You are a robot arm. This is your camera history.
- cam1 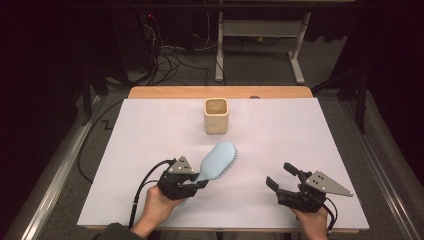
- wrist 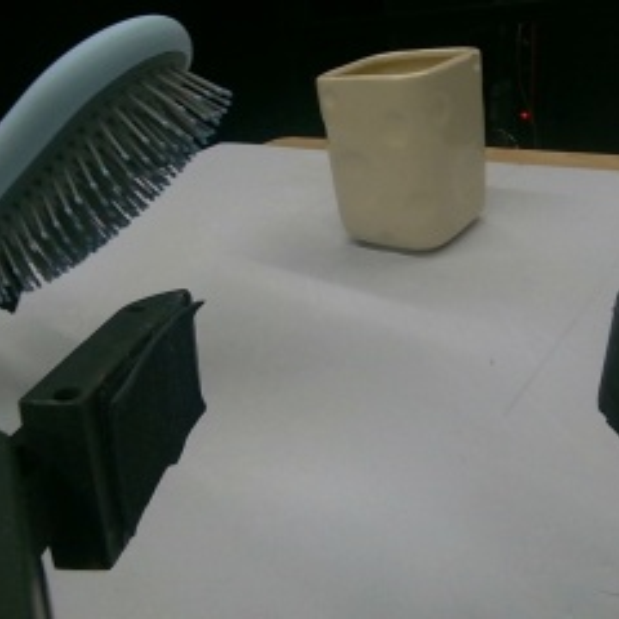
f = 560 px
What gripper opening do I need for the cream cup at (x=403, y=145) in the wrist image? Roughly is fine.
10cm.
